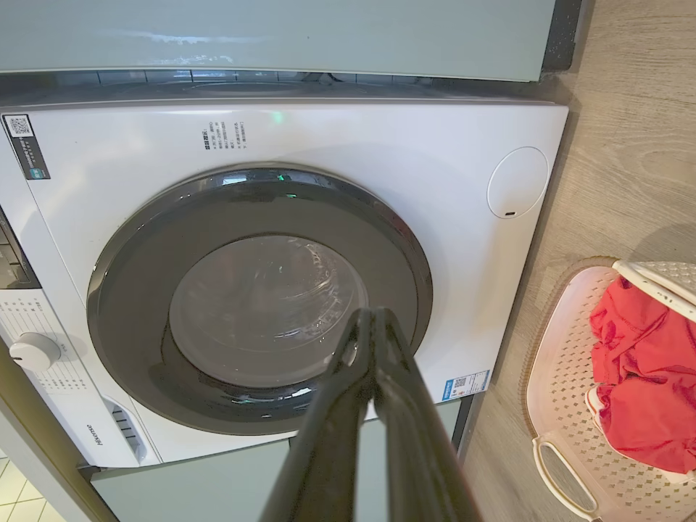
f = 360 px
1. How far from the camera would you say the spot at pixel (290, 389) is?
0.648 m
2. Tell me the distance from the viewpoint to the spot at pixel (16, 140).
0.390 m
3. Figure out whether the spot at pixel (651, 411) or the spot at pixel (576, 412) is nearer the camera.
The spot at pixel (651, 411)
4. How far from the camera would you say the spot at pixel (127, 154) is?
0.416 m
5. Depth estimate for the spot at pixel (181, 264), please.
0.474 m
6. Quick one: depth of the spot at pixel (653, 395)?
0.369 m
7. How far apart, point to point, are the spot at pixel (290, 389) and the spot at pixel (653, 395)?
0.530 m
